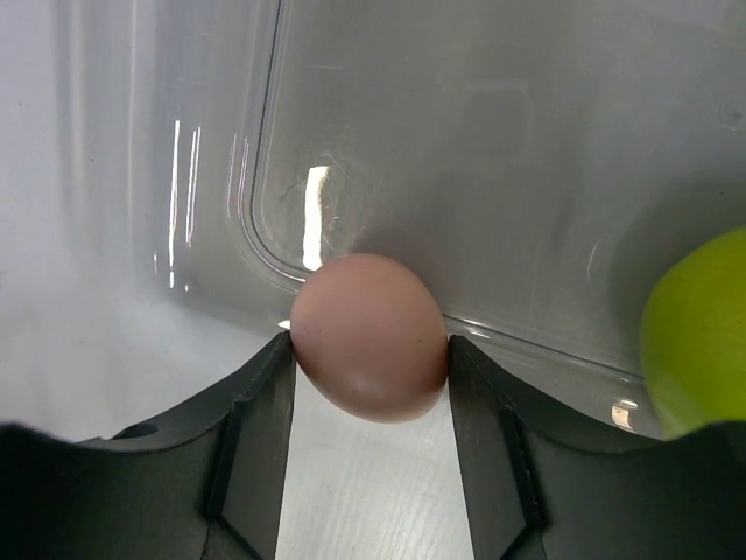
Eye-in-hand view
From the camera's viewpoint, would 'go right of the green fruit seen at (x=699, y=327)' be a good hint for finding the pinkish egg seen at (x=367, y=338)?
no
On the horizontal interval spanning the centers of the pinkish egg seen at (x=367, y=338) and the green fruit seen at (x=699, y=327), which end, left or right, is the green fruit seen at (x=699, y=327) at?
right
